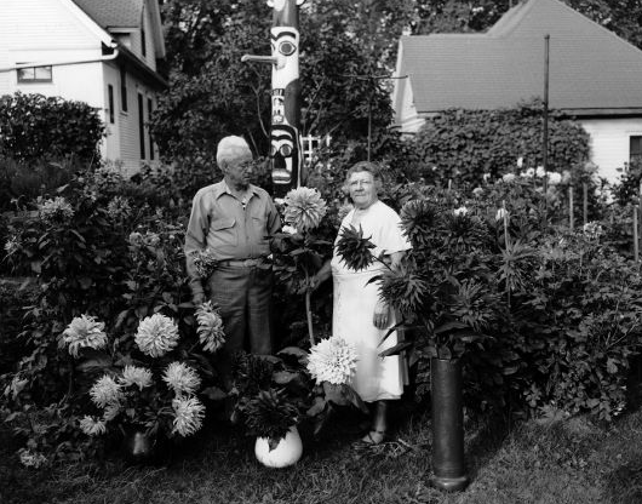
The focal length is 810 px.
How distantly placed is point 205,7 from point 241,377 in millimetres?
31626

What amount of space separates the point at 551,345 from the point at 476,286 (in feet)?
3.58

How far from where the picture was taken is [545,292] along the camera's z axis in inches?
198

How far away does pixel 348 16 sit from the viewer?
35839 mm

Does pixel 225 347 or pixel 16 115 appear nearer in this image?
pixel 225 347

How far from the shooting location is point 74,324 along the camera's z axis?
423cm

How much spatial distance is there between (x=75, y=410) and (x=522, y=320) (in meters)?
2.70

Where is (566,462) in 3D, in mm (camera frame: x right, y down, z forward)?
(1374, 1177, 4496)

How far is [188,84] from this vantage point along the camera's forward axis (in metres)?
14.5

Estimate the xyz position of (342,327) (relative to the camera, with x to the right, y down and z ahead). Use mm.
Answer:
(124, 441, 4698)

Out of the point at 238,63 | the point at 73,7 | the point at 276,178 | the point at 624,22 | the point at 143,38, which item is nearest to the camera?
the point at 276,178

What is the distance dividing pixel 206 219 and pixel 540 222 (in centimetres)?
310

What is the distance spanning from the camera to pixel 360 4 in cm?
3747

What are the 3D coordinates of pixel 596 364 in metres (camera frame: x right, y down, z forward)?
(1.68, 0.68, 4.88)

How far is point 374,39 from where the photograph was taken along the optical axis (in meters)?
37.8

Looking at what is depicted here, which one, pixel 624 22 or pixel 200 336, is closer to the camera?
pixel 200 336

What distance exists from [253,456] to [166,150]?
38.7ft

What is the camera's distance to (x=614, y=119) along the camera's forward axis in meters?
24.5

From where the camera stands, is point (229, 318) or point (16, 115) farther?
point (16, 115)

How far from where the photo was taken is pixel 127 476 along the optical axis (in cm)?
428

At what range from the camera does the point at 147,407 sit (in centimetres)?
428

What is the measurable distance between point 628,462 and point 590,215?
6.66 meters

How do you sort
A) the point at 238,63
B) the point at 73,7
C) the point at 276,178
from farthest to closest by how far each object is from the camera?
1. the point at 73,7
2. the point at 238,63
3. the point at 276,178
